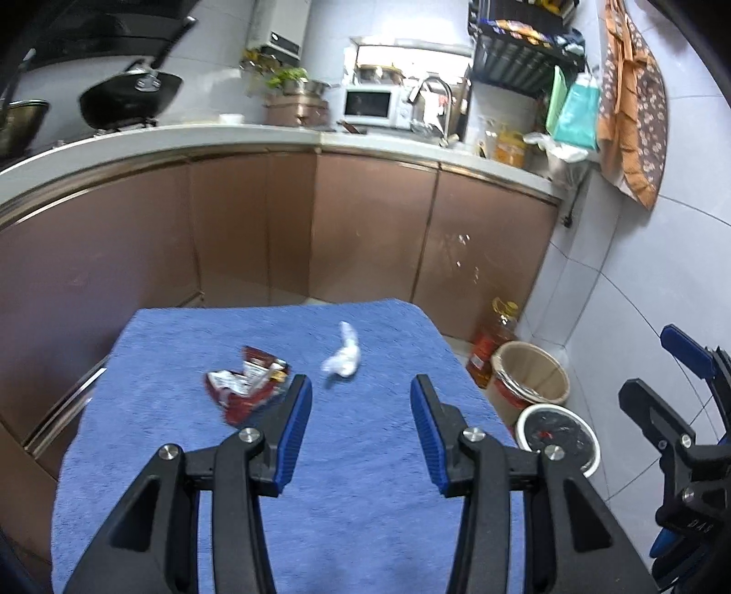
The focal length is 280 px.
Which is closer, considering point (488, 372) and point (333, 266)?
point (488, 372)

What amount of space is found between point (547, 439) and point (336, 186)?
1075mm

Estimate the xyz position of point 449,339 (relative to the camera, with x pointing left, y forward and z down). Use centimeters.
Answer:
(-37.1, 115.1, 13.2)

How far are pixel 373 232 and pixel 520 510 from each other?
3.182 feet

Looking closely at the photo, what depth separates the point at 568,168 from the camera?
1.912ft

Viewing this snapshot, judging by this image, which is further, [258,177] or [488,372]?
[488,372]

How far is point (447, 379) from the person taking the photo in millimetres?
408

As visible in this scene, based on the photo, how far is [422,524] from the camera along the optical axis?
21.9cm

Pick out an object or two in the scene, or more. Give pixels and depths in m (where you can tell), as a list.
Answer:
- blue cloth (347, 512): 0.227 m
- tan round bin (532, 373): 0.838 m
- white microwave (370, 104): 1.216 m
- white-rimmed bin (560, 439): 0.546 m
- black wok (130, 98)
- twisted white tissue (344, 359): 0.380 m

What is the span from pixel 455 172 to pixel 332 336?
2.368 feet

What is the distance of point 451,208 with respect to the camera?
2.941 ft

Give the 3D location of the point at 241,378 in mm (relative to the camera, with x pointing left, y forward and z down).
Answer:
(156, 334, 91)

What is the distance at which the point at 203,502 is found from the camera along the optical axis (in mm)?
202

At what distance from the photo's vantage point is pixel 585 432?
0.489 meters

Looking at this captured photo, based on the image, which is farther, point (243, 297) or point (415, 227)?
point (415, 227)

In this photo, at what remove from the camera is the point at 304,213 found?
1003 mm

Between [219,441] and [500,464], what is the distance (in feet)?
1.026

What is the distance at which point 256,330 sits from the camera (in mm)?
446
